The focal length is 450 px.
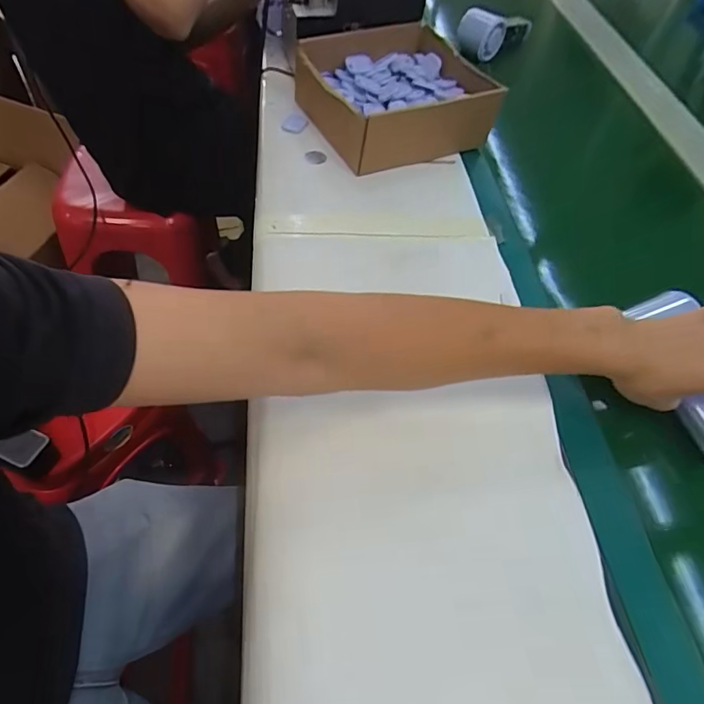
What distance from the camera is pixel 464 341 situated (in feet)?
0.99

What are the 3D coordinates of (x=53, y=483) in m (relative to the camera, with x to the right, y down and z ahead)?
(-0.422, 0.186, 0.572)

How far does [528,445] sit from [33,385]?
0.35 meters

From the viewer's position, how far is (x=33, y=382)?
0.18 meters

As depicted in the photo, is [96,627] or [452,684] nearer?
[452,684]

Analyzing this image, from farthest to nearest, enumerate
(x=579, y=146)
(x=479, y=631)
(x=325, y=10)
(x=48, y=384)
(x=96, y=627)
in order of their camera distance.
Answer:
(x=579, y=146) → (x=325, y=10) → (x=96, y=627) → (x=479, y=631) → (x=48, y=384)

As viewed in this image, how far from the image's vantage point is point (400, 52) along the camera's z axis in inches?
26.90

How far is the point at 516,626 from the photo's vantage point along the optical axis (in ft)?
1.02

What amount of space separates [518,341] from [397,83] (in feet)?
1.67

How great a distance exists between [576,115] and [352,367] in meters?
1.67

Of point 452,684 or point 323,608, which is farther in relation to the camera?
point 323,608

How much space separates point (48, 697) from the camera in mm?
371

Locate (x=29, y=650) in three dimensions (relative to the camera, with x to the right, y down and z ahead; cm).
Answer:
(-32.2, 29.8, 38.3)

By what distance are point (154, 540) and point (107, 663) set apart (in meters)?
0.12

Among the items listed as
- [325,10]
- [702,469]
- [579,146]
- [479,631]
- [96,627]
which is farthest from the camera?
[579,146]

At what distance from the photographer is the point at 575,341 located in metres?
0.34

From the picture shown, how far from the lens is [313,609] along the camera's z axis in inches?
12.58

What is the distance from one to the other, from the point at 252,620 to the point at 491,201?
522 millimetres

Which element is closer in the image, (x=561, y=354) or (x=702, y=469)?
(x=561, y=354)

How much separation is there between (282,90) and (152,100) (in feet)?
1.34

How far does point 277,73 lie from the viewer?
2.348 feet

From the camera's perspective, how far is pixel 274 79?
0.71m

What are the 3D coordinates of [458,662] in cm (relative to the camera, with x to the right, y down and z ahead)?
(7.3, 21.7, 29.9)
